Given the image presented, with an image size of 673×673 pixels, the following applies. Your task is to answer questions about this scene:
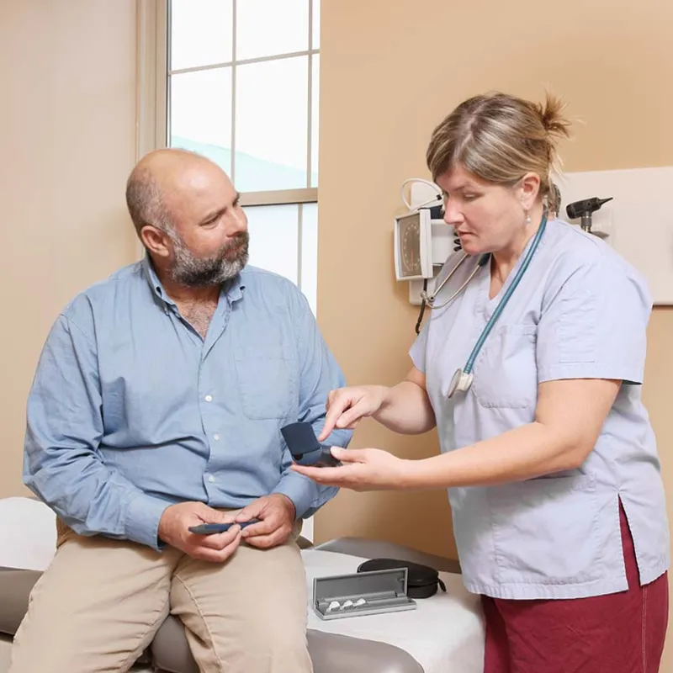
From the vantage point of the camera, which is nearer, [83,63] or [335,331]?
[335,331]

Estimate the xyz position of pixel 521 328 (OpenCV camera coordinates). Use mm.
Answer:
(337, -15, 1532)

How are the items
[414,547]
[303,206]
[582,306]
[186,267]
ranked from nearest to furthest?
[582,306]
[186,267]
[414,547]
[303,206]

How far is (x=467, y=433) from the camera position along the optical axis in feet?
5.29

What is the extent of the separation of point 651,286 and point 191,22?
2.08 metres

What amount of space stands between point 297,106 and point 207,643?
6.41ft

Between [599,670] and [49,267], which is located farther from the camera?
[49,267]

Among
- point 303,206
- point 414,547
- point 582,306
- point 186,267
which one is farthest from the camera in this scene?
point 303,206

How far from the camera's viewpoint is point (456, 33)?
209cm

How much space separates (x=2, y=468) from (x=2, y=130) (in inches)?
47.9

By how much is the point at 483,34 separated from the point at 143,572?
1.46 m

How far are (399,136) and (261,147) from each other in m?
0.93

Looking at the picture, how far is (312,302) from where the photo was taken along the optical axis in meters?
2.88

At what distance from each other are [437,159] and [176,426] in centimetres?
73

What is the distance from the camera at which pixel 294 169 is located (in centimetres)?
290

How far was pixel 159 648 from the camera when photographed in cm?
157

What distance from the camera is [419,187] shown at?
2117 mm

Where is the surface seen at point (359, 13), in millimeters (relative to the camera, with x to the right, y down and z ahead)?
(61, -852, 2215)

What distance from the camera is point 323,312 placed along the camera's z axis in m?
2.29

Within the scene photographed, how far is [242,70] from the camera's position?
304cm

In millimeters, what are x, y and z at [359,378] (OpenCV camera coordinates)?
(62, 114, 2254)

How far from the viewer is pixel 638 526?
151cm
